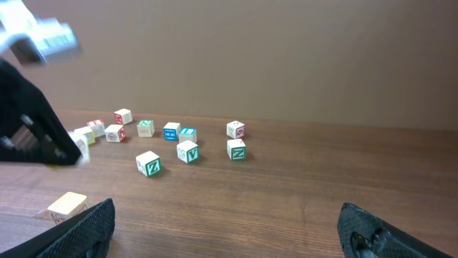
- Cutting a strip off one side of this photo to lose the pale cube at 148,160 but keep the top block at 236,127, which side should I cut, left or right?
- left
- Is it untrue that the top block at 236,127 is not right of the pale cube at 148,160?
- yes
